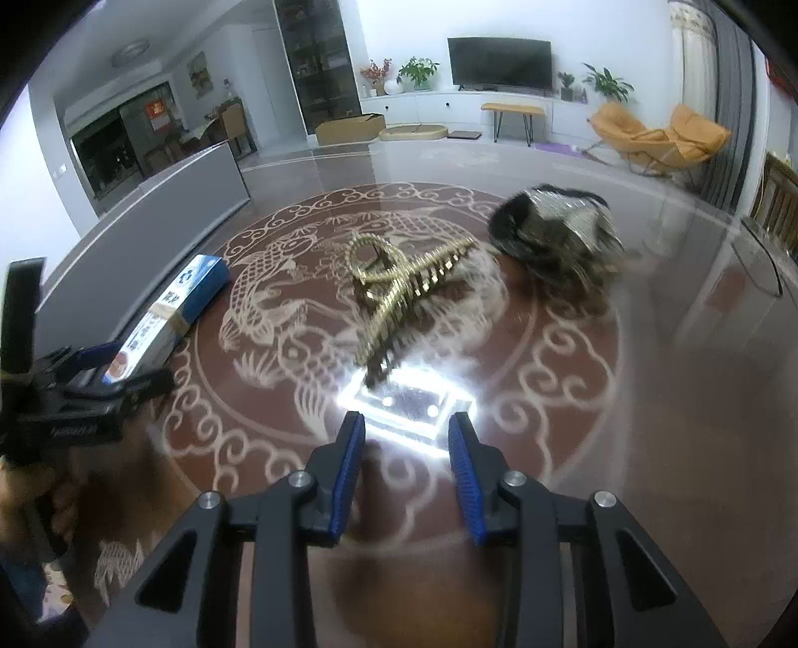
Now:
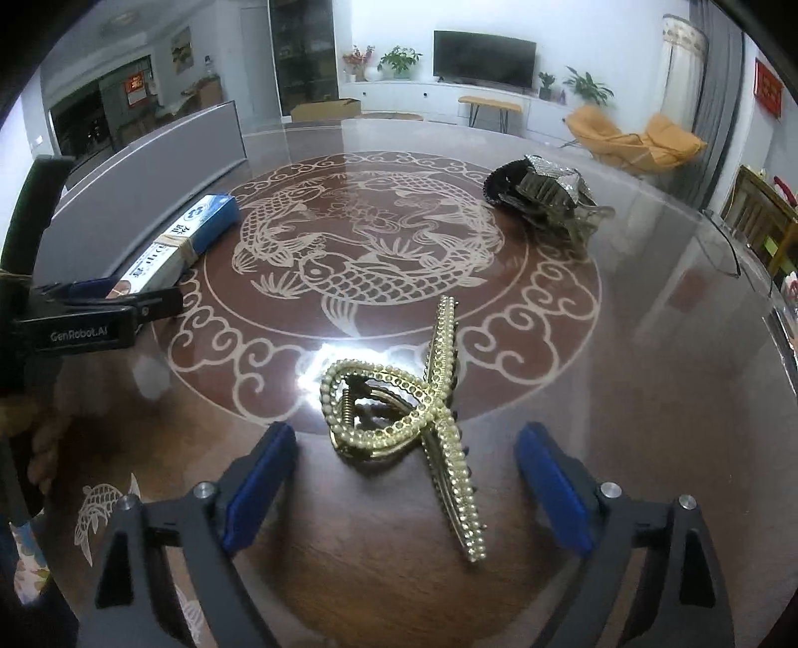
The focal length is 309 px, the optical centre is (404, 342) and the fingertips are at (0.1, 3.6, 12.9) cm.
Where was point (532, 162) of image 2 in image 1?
[535, 201]
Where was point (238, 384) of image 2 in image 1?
[217, 477]
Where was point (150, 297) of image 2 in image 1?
[140, 381]
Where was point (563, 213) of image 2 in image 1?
[577, 259]
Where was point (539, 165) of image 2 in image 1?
[544, 204]
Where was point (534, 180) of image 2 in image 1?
[539, 222]
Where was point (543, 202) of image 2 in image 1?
[554, 245]
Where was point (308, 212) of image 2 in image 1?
[296, 271]
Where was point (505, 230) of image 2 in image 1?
[510, 283]
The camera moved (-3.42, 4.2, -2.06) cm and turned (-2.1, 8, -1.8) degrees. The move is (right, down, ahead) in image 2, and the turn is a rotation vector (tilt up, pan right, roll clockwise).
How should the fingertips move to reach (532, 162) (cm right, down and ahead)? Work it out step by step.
Match in image 1: (535, 201)
Lens distortion: too large to triangulate
Estimated depth: about 17.1 cm
Right of the camera: about 8.8 cm
Down from the camera: about -12.3 cm
From the fingertips = (right, down, depth) - fingertips = (8.8, -12.3, 17.1) - (0.1, 3.6, 12.9) = (8.7, -15.9, 4.2) cm
Between the fingers? no
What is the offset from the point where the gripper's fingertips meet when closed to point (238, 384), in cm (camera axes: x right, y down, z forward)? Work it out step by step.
Match in image 1: (217, 477)
Lens distortion: too large to triangulate
Estimated depth: about 13.6 cm
Right of the camera: about -8.2 cm
Down from the camera: about 2.0 cm
From the fingertips = (right, down, depth) - fingertips = (-8.2, 2.0, 13.6) - (0.1, 3.6, 12.9) = (-8.3, -1.6, 0.7) cm
Between the fingers? no
